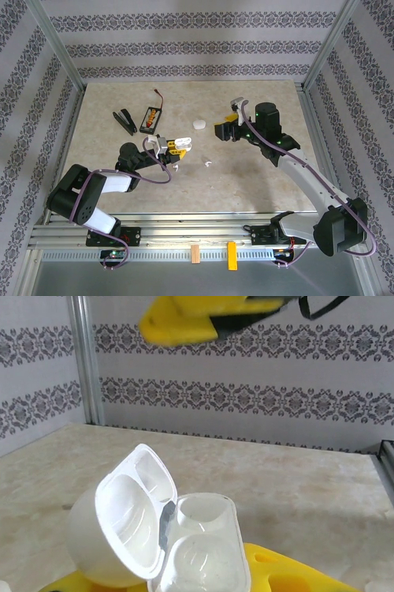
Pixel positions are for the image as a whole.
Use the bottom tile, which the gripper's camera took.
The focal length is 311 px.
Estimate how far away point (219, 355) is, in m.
0.717
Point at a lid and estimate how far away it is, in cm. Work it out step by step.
Location: (128, 516)
Edges: (96, 487), (162, 562)
Size in the image = sqrt((162 - 96)^2 + (562 - 487)^2) = 100 px
True size ≈ 2.1 cm
Depth = focal length * true size / size in the image = 311 * 2.1 / 100 = 6.5 cm
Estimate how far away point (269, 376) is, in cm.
70.1
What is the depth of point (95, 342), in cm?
79.9
